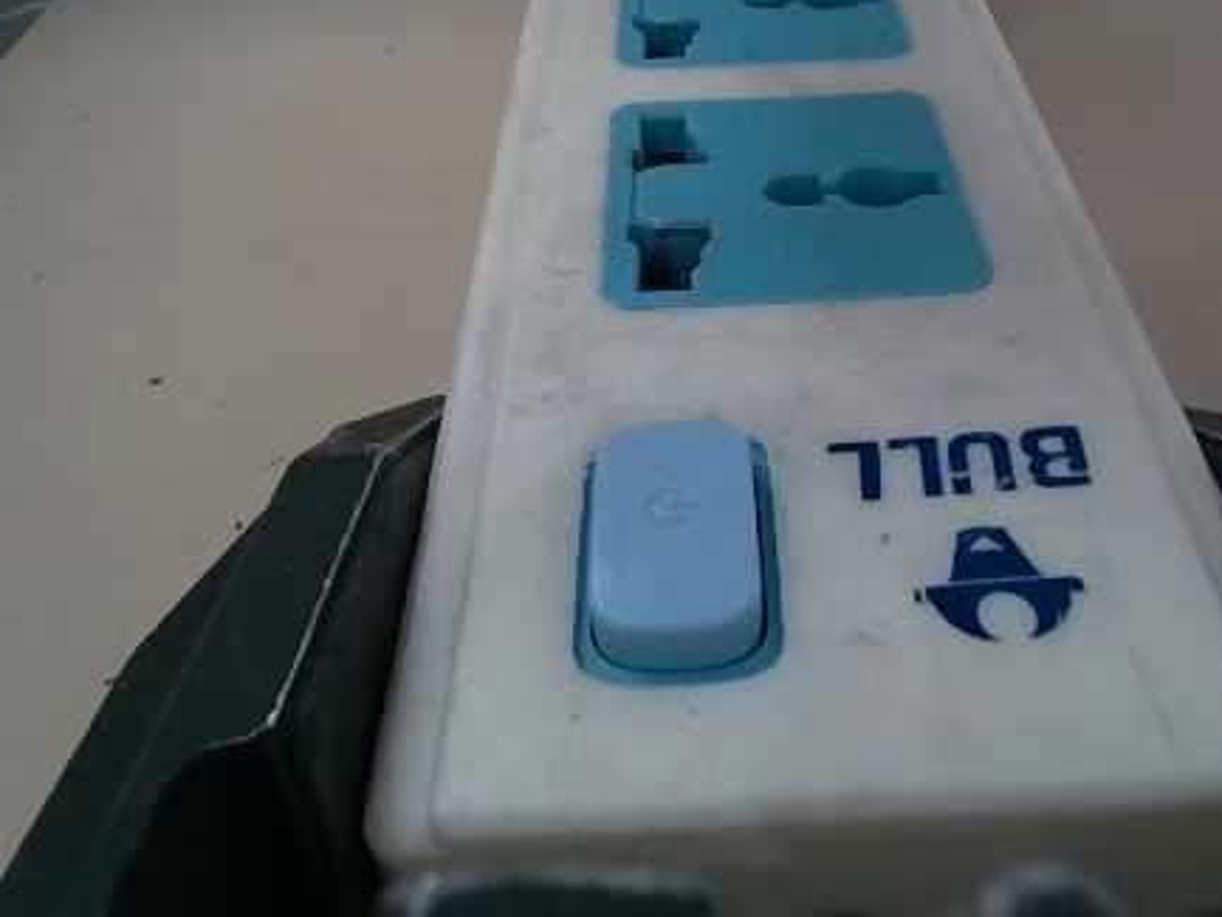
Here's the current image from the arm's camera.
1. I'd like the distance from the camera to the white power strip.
0.091 metres
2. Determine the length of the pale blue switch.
0.016 metres
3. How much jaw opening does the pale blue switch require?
0.010 metres
